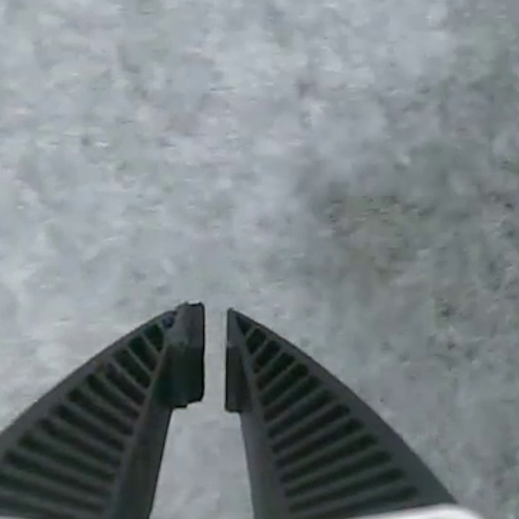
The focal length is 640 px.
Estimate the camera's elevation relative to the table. 19.9 cm
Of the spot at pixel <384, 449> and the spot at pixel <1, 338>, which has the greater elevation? The spot at pixel <384, 449>
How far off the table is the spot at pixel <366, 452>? 10.5 cm
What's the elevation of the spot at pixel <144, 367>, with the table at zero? 8.6 cm
